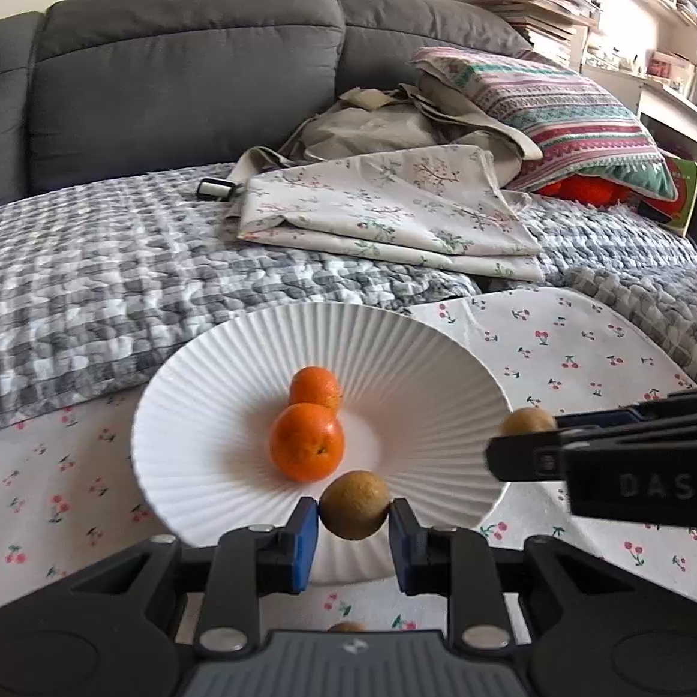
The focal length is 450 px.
Q1. For a two-finger grasp, how wide is the brown round fruit @ x=354, y=502? Roughly is fine.
A1. 2 centimeters

Q2. Now find how far the white ribbed plate @ x=421, y=409 is from the striped pillow @ x=585, y=134. Roughly is fine.
A2. 53 centimeters

Q3. Could you figure out which of the brown round fruit @ x=354, y=502 and the grey checked blanket @ x=41, y=304 is farther away?
A3. the grey checked blanket

Q4. What distance is the striped pillow @ x=585, y=134 from the camera at? Roughly is fine.
A4. 49 centimeters

